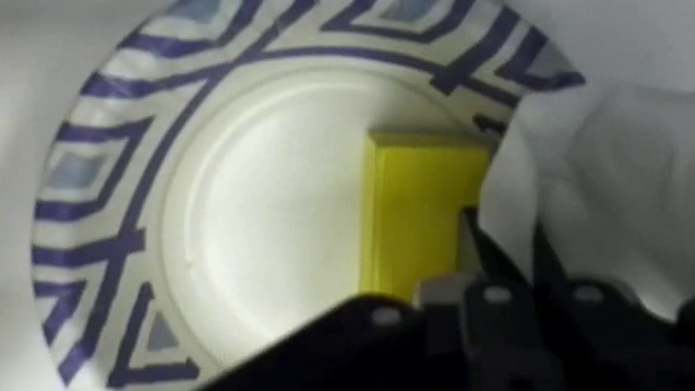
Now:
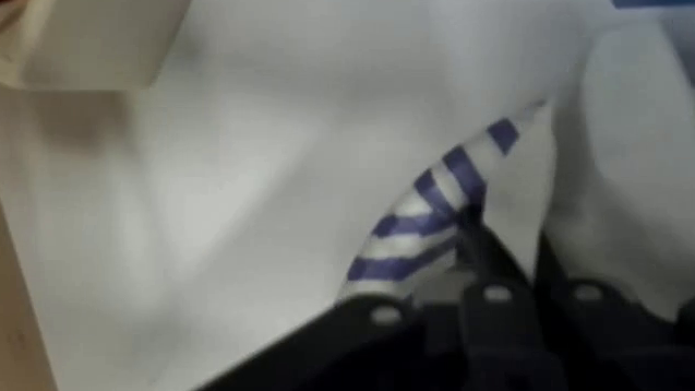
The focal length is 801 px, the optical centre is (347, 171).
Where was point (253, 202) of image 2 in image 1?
out of view
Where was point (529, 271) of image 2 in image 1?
on the gripper
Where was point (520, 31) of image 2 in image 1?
out of view
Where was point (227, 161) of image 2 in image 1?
out of view
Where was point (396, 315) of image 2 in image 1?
on the gripper
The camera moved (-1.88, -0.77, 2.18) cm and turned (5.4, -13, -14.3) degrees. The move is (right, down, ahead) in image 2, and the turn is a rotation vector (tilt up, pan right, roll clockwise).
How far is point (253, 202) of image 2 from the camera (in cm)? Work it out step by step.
Same point in image 1: out of view, so can't triangulate
Depth ~ 21.9 cm
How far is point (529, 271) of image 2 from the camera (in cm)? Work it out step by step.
Same point in image 1: it moves with the camera, so can't triangulate
Depth ~ 13.8 cm
